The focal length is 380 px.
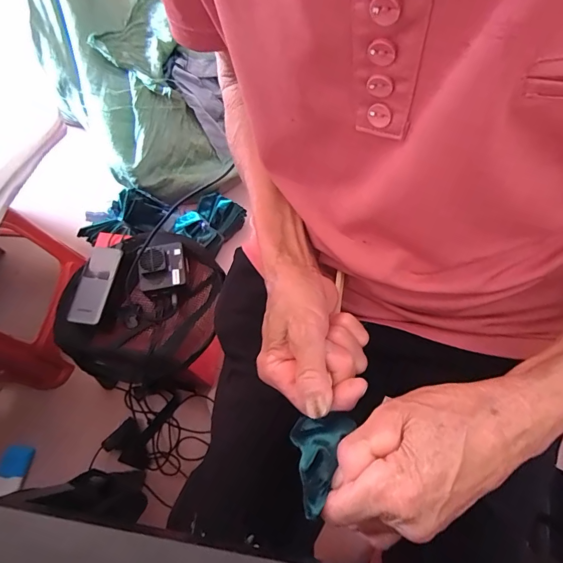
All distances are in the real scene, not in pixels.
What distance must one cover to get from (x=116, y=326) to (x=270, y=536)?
16.75 inches

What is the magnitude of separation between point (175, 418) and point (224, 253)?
0.450m

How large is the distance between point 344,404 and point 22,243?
3.456 feet

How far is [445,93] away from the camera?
0.555 feet

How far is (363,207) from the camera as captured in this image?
25.9cm

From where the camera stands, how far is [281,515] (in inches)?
13.12

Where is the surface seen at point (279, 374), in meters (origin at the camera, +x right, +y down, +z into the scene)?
(-0.002, 0.065, 0.265)

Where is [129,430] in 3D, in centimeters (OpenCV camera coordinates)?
(-34.6, 33.9, 86.3)

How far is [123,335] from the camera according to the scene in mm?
613

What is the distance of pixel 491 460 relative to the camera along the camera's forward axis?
0.193 m

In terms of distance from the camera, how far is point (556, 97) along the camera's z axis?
6.04 inches

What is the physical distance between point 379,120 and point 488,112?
53 mm

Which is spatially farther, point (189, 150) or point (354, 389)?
point (189, 150)

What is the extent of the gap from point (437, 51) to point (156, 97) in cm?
96.5

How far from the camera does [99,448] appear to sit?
2.711ft

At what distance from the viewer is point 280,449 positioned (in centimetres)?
35.4

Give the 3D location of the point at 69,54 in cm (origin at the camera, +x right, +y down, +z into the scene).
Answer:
(-53.7, -57.6, 96.4)

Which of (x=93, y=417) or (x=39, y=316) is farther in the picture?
(x=39, y=316)

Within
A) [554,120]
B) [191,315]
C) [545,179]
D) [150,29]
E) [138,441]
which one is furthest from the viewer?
[150,29]

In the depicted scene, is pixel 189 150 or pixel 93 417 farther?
pixel 189 150

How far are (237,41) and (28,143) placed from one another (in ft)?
7.835

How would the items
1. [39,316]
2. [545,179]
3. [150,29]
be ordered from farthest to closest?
[39,316]
[150,29]
[545,179]

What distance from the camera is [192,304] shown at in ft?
2.080
